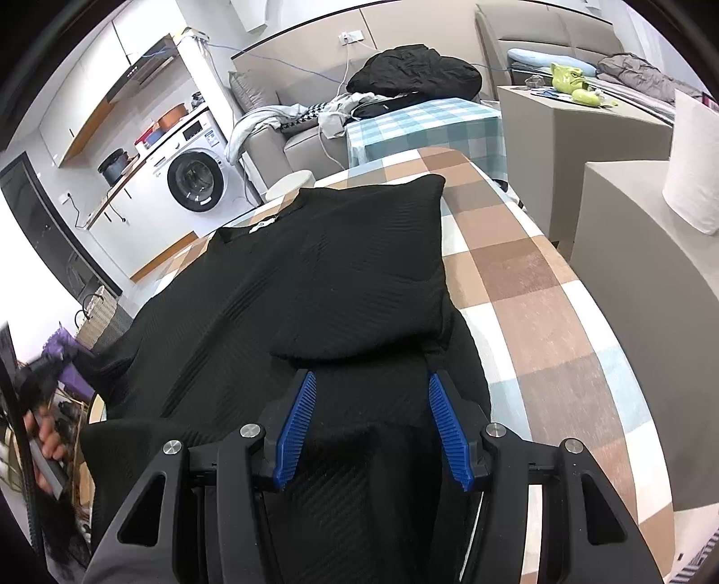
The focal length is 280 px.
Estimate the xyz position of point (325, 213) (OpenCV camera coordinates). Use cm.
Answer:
(-6.0, -13.4, 35.4)

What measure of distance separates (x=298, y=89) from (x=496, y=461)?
7.507 feet

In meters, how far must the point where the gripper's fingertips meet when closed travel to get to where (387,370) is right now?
0.062

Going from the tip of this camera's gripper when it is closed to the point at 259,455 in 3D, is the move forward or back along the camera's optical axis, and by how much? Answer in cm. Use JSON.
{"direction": "back", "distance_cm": 5.9}

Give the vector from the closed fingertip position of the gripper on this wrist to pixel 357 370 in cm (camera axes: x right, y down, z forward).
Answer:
(-1.0, 0.7, 6.8)

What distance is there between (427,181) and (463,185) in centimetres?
6.0

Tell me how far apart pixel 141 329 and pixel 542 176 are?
3.252ft

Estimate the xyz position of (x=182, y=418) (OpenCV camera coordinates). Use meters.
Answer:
(-0.190, 0.108, 0.215)

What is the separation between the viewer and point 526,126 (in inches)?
21.00

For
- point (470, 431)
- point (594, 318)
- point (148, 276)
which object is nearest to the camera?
point (470, 431)

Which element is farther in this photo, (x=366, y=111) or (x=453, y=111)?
(x=366, y=111)

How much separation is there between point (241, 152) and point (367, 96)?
799mm

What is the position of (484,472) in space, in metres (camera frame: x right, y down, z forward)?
(0.032, 0.046, 0.063)

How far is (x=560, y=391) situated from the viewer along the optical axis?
0.484 ft

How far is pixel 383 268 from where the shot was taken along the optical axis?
247mm

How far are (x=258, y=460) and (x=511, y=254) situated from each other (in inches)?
10.31

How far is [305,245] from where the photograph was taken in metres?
0.326

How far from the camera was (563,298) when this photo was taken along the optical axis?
0.614 ft

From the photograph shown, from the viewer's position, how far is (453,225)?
29.4cm

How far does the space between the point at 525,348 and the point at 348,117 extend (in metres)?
1.497

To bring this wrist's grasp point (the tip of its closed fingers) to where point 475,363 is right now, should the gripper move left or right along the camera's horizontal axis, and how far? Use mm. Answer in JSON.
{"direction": "right", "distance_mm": 68}

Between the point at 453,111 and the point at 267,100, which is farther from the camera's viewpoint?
the point at 267,100

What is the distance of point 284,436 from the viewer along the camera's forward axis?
7.9 cm

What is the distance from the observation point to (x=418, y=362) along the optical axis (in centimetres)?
18.8

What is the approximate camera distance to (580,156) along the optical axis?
455mm

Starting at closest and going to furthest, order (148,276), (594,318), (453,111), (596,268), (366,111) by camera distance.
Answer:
(594,318) < (596,268) < (453,111) < (366,111) < (148,276)

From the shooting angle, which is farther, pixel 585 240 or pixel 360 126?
pixel 360 126
